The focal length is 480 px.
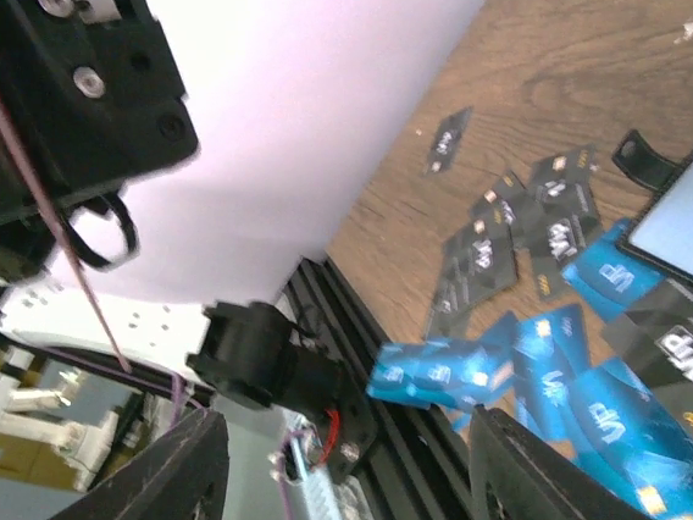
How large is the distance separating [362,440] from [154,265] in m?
0.449

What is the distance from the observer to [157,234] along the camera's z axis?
2.280ft

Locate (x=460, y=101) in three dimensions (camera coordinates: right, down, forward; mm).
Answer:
(136, -188, 568)

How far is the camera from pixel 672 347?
0.819 ft

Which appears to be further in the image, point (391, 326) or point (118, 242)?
point (118, 242)

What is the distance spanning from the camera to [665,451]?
0.757 ft

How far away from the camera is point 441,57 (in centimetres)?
71.6

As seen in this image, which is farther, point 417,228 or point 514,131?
point 417,228

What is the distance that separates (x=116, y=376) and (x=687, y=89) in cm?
77.3

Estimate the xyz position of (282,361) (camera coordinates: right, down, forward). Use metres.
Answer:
(-0.060, 0.095, 0.442)

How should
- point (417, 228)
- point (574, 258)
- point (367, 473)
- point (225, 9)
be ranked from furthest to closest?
1. point (225, 9)
2. point (417, 228)
3. point (367, 473)
4. point (574, 258)

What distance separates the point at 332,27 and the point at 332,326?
41.2 centimetres

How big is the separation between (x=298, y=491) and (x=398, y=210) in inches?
12.89

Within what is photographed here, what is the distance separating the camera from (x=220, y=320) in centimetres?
42.9

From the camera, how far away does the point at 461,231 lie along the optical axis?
44.6 centimetres

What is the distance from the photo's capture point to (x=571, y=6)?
0.472m

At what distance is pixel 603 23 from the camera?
420mm

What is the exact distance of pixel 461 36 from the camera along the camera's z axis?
28.09 inches

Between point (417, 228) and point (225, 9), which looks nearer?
point (417, 228)

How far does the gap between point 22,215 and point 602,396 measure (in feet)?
0.942

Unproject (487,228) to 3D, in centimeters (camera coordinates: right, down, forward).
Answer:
(12.3, -2.7, 41.8)

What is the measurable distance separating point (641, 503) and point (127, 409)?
130.9 cm

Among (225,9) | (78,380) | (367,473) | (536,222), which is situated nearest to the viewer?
(536,222)
